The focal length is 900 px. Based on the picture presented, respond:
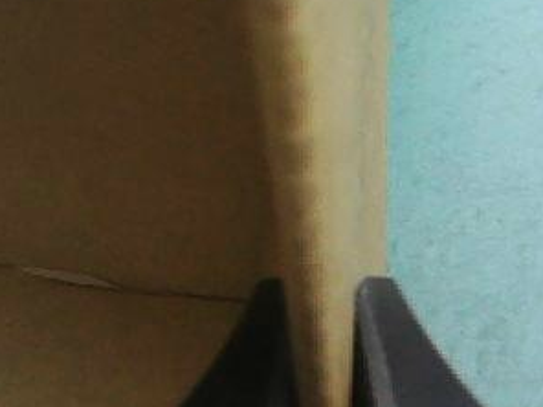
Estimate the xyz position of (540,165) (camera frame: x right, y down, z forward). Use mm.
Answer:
(83, -11, 277)

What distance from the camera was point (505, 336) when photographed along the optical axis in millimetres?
250

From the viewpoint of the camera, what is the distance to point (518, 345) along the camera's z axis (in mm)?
248

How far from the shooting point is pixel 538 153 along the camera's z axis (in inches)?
10.99

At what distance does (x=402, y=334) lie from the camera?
10.2cm

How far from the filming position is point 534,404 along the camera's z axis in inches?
9.45

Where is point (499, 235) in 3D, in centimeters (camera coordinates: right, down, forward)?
(6.7, 0.9, 26.5)

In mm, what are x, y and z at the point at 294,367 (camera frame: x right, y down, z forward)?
(2, 17, 96)

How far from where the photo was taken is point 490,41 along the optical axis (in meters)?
0.304

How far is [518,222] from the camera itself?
10.51 inches

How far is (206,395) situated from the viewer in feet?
0.302

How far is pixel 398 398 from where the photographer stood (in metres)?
0.090
